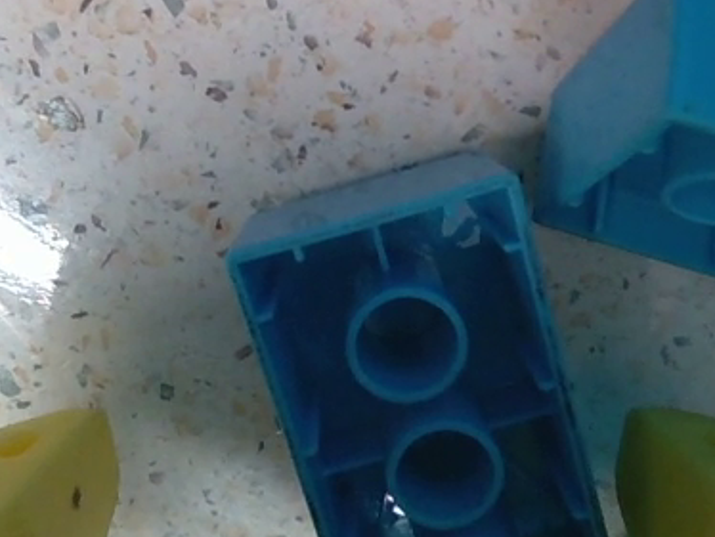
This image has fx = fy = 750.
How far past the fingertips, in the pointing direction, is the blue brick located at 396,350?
It's 0.005 m.

